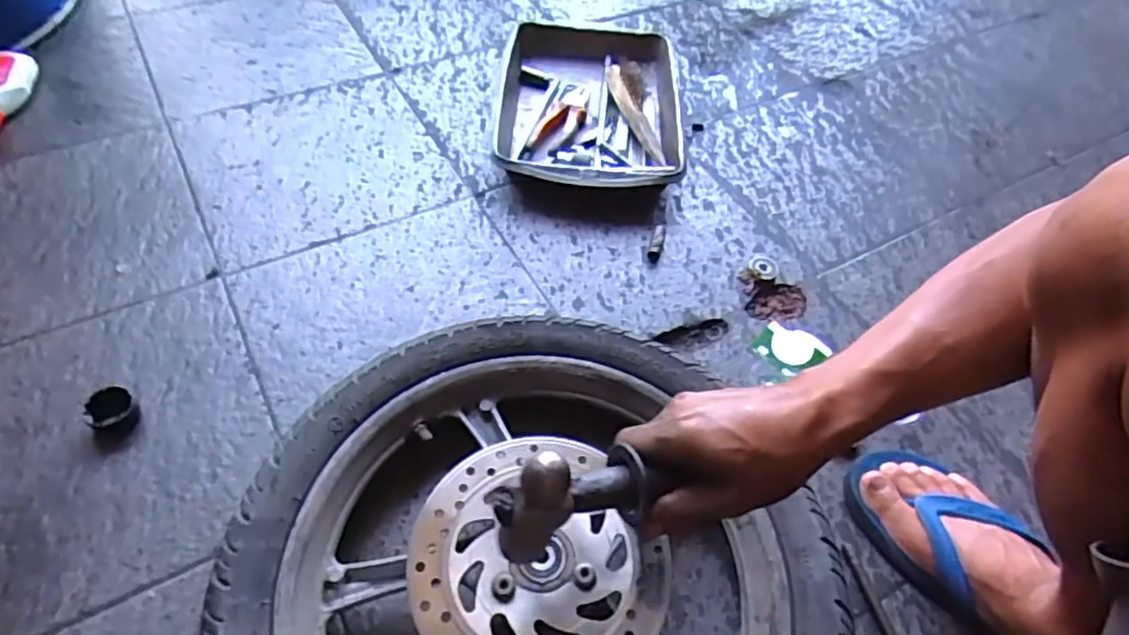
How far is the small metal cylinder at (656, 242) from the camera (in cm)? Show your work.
Edge pixels: (660, 224), (652, 264)
Real size ~ 4.8 cm
Size in pixels = sqrt((660 - 652)**2 + (264 - 224)**2) = 41 px
Focal length ~ 640 px
Distance = focal length * real size / size in pixels = 640 * 4.8 / 41 = 74.9 cm
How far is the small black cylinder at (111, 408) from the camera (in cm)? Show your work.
Edge pixels: (83, 408), (139, 408)
Real size ~ 5.0 cm
Size in pixels = 139 - 83 = 56 px
Distance = focal length * real size / size in pixels = 640 * 5.0 / 56 = 57.1 cm
